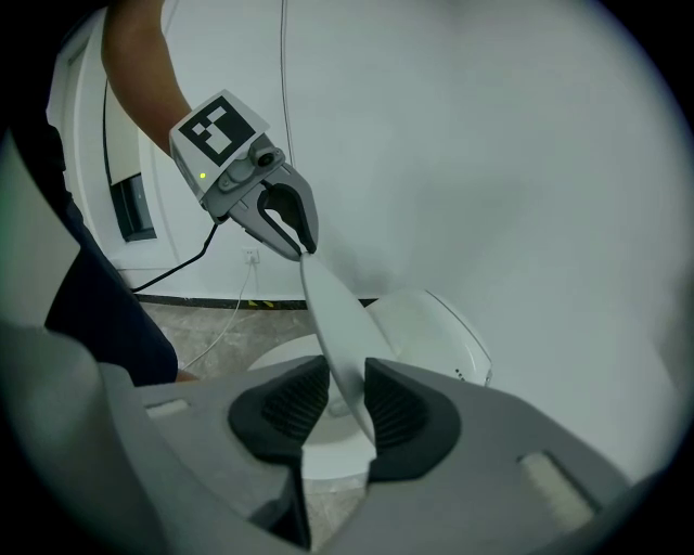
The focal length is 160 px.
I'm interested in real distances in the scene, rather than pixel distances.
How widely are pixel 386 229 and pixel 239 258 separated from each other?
34.12 inches

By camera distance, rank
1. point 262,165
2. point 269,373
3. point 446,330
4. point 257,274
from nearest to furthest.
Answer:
point 269,373 → point 262,165 → point 446,330 → point 257,274

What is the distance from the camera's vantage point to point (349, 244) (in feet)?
3.04

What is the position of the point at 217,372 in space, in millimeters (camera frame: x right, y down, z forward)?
(-691, 502, 661)

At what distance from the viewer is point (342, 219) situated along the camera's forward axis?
0.83m

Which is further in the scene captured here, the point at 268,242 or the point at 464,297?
the point at 464,297

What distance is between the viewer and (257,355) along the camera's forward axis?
81.1 centimetres

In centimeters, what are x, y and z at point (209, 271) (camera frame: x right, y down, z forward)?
(-85.8, -3.8, 84.4)

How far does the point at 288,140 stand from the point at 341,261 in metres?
0.69

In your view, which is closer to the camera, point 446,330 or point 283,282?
point 446,330

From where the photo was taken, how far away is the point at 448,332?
1.168ft

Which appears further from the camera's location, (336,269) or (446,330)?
(336,269)

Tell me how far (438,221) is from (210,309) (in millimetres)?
1523

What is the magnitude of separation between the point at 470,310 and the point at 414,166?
731 millimetres

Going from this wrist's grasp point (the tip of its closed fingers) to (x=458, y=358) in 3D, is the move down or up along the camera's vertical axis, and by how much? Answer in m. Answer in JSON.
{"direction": "down", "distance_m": 0.136}

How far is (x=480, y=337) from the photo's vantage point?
1.062ft

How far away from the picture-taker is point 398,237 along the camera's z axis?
95.0 centimetres

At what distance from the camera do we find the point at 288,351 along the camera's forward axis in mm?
444

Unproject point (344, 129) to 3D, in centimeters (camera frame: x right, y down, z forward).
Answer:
(-1.7, -65.0, 57.7)

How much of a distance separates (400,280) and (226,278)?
1.14 meters

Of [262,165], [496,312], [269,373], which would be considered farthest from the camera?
[496,312]

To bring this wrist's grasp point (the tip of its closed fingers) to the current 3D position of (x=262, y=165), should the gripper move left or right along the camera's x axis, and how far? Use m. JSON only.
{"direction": "left", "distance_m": 0.078}

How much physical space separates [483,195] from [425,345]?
59.1 cm

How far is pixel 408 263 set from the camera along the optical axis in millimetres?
1015

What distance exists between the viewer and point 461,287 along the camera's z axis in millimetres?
619

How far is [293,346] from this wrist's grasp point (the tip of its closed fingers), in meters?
0.42

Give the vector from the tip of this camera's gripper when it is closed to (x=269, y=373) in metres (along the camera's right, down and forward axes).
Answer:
(-0.031, -0.007, -0.038)
